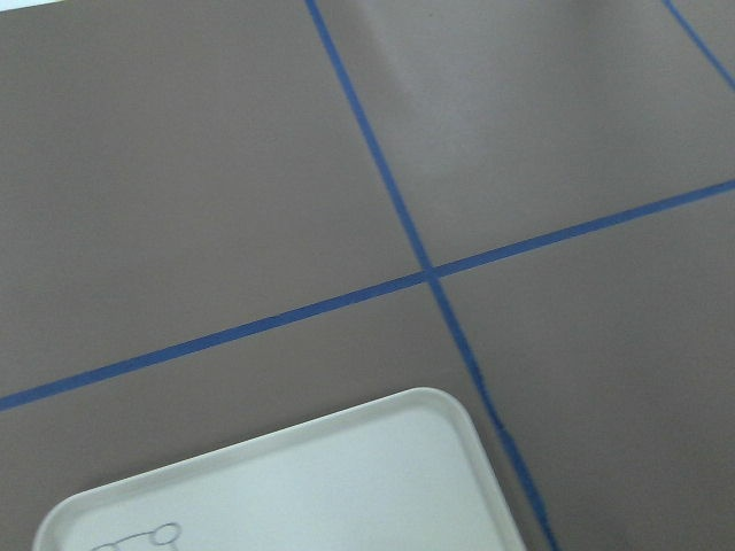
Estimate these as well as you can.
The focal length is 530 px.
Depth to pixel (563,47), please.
Approximately 567 mm.

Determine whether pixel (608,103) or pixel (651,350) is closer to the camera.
Pixel (651,350).

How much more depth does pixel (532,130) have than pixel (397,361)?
Approximately 99 mm.

